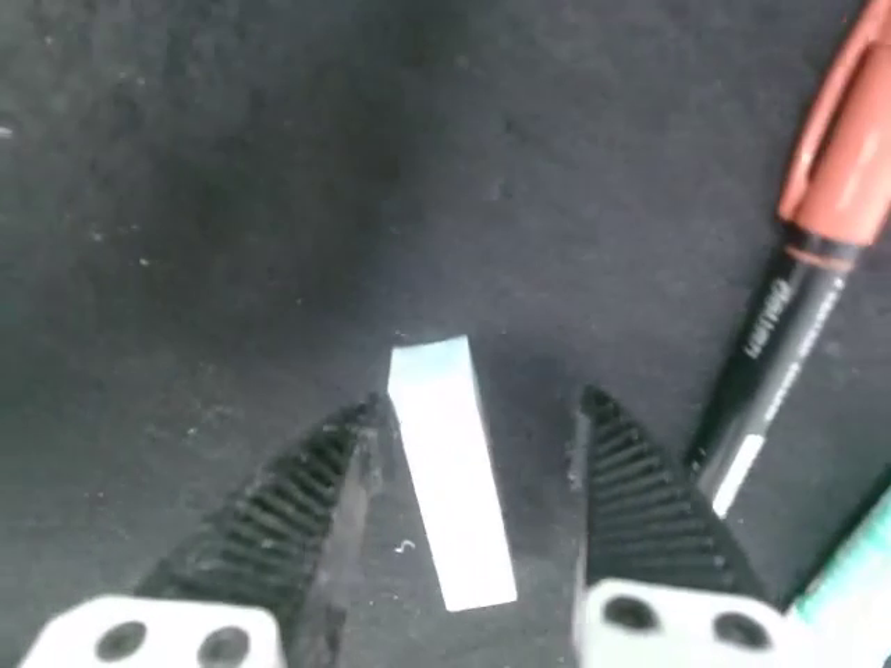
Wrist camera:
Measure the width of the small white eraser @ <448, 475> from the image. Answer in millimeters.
15 millimeters
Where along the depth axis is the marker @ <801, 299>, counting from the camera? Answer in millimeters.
107 millimeters
